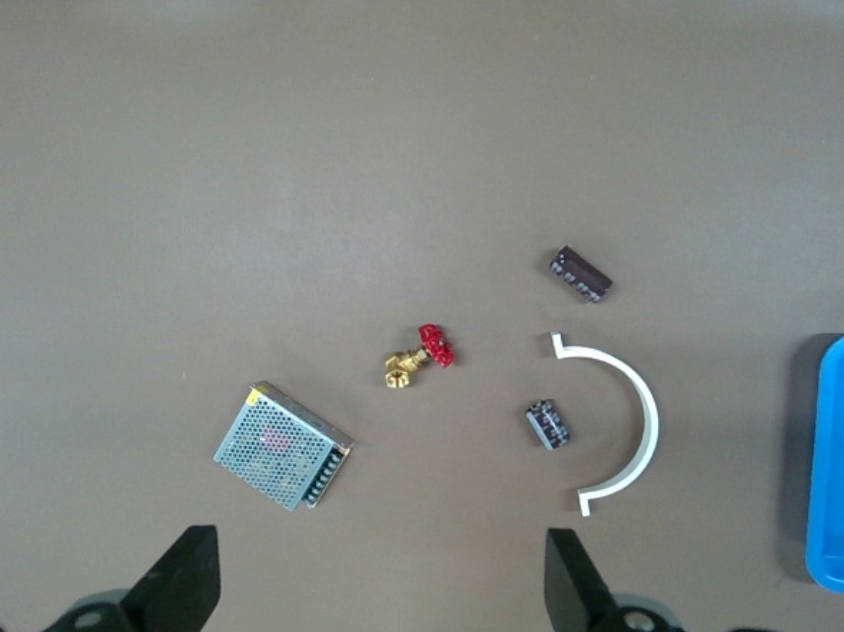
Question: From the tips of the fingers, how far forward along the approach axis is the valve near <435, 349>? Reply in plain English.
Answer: Ignoring sideways offset, the valve near <435, 349> is ahead of the fingertips along the gripper's pointing direction by 0.408 meters.

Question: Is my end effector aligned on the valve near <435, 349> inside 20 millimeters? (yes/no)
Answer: No

